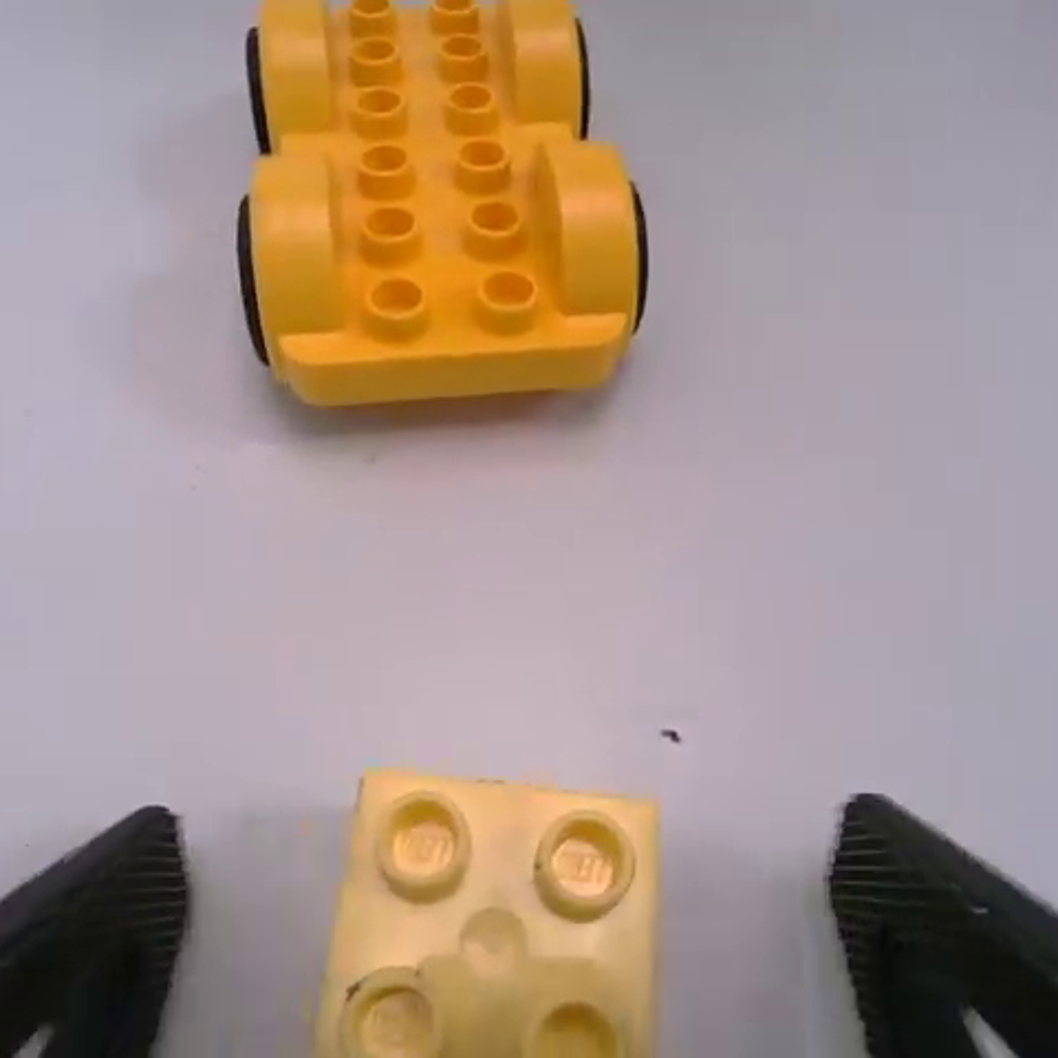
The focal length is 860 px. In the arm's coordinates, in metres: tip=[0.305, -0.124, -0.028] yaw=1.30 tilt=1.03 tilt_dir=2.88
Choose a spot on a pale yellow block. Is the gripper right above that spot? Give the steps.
Pale yellow block: pixel (492, 951)
Where the gripper would land: (510, 849)
Offset right in the picture ≈ -0.002 m
Offset up in the picture ≈ -0.012 m
Picture right, in the arm's axes = (cos(yaw), sin(yaw)) = (cos(1.30), sin(1.30)) = (0.267, 0.964)
Picture up, in the arm's axes = (-sin(yaw), cos(yaw)) = (-0.964, 0.267)
Move = offset right * picture right + offset up * picture up = -0.002 * (0.267, 0.964) + (-0.012) * (-0.964, 0.267) = (0.011, -0.005) m
Goal = tip + move = (0.305, -0.124) + (0.011, -0.005) = (0.316, -0.129) m
Length of the move = sqrt(0.011^2 + (-0.005)^2) = 0.012 m
Lined up (within 0.02 m)? 0.012 < 0.02, so yes
